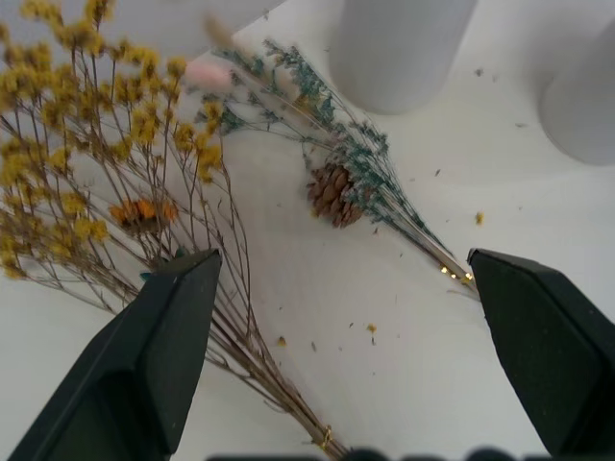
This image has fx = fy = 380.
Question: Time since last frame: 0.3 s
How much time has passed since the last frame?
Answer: 0.3 s

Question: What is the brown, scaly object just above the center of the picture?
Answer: It is a small pine cone.

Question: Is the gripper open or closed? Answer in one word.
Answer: Open

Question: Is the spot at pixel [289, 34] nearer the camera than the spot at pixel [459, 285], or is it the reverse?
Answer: spot at pixel [459, 285]

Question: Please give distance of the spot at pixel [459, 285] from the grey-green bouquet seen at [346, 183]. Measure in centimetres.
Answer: 9.6

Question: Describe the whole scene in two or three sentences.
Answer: A white surface holds bunches of dried plants, including a yellow-flowered one on the left and a grey-green one near the top center, along with a brown cone. Two white, rounded objects stand near the top right, and small plant bits are scattered about. Dark gripper fingers reach in from the lower left and right.

